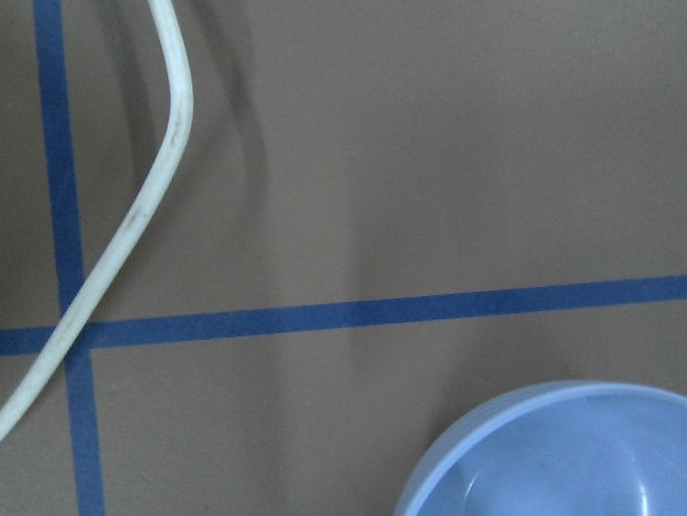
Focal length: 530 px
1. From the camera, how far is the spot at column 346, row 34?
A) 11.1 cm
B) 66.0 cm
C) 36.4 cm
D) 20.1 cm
D
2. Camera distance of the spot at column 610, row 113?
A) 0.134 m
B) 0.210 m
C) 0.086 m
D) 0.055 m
B
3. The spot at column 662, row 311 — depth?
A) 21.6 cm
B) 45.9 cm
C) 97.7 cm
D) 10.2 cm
A
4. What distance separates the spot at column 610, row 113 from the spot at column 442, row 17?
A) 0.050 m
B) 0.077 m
B
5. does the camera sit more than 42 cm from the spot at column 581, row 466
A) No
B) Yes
A
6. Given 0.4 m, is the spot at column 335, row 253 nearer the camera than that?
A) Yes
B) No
A
